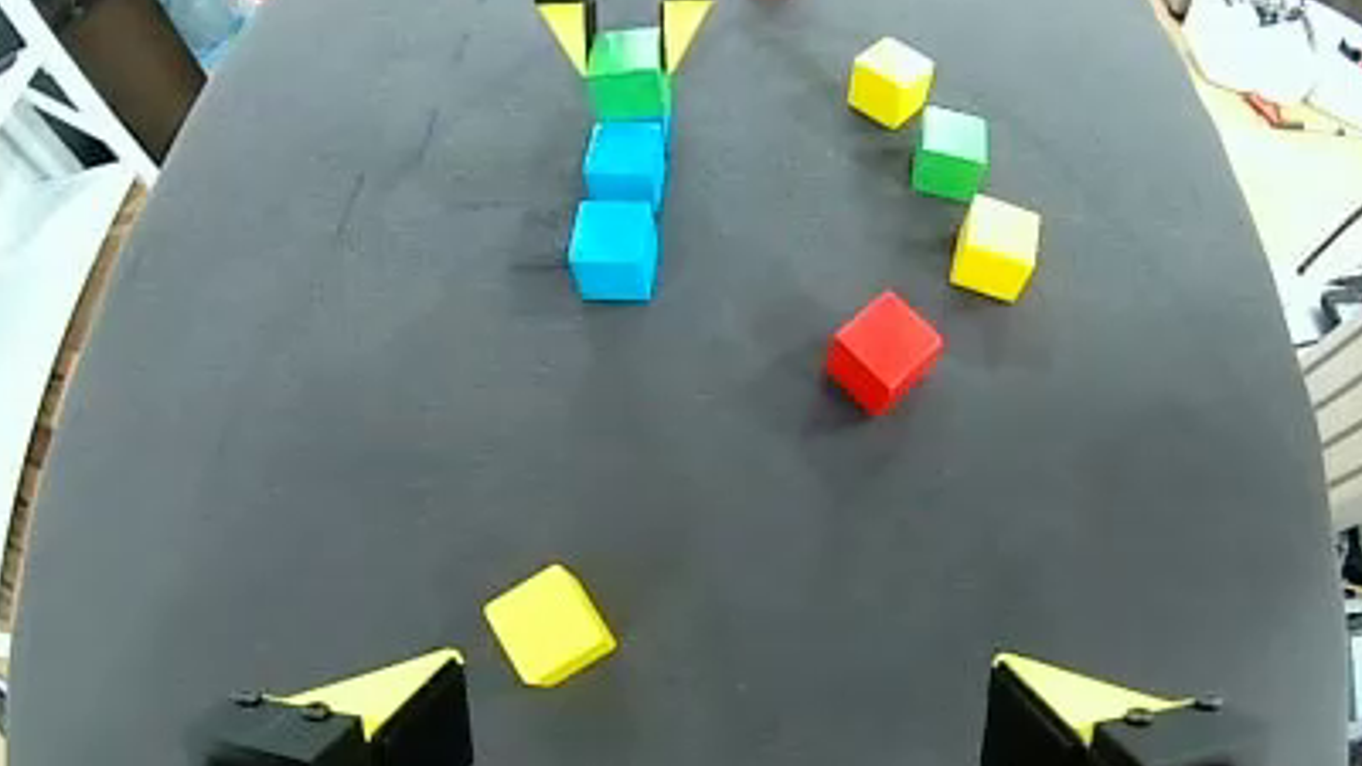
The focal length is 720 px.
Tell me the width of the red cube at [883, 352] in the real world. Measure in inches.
1.5 in
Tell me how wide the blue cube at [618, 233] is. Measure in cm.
3.5 cm
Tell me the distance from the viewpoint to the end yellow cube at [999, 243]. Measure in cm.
27.4 cm
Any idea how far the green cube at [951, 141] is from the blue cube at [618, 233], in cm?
15.5 cm
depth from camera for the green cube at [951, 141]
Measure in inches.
11.7 in
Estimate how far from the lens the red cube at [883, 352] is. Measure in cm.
25.8 cm
